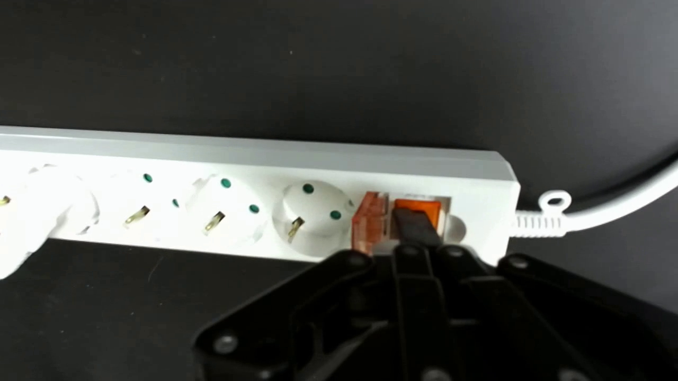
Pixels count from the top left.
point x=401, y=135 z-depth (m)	0.193
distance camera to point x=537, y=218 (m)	0.193
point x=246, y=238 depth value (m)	0.194
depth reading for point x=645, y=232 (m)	0.197
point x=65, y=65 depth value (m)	0.203
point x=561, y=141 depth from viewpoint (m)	0.184
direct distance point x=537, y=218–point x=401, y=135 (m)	0.079
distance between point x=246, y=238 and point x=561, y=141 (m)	0.159
